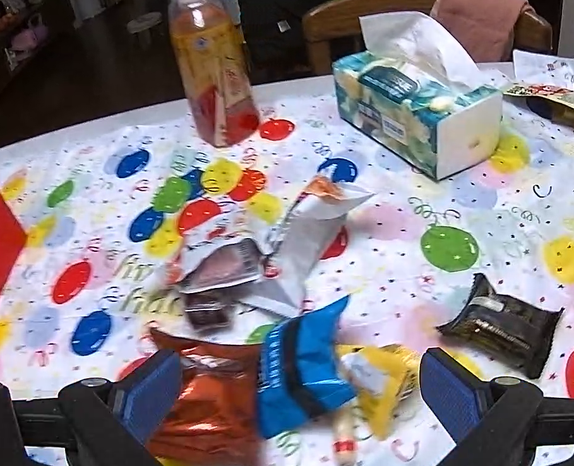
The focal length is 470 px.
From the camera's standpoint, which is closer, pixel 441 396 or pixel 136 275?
pixel 441 396

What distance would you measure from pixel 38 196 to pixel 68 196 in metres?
0.054

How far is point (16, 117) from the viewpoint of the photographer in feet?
8.853

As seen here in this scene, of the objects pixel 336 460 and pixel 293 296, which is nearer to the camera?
pixel 336 460

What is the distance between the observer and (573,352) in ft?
0.872

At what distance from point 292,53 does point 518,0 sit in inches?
50.76

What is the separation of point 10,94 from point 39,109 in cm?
73.5

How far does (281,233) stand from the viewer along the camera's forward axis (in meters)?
0.340

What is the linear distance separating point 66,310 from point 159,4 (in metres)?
4.113

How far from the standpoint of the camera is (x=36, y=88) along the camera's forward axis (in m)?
3.025

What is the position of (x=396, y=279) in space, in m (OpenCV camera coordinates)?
(0.083, 0.035, 0.350)

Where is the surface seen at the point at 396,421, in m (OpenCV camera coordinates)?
(0.067, 0.117, 0.272)

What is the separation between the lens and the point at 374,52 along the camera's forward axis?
46.6cm

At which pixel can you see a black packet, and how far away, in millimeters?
(502, 321), 278 millimeters

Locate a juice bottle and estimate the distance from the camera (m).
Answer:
(211, 74), 0.467 m

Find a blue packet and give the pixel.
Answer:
(300, 365)

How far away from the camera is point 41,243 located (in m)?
0.464

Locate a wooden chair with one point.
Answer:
(357, 11)

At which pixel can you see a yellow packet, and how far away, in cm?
[382,377], 26.0 cm

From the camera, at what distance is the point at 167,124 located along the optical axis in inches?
23.32

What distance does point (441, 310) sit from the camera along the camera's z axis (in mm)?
323

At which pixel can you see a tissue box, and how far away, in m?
(420, 106), 0.394 m
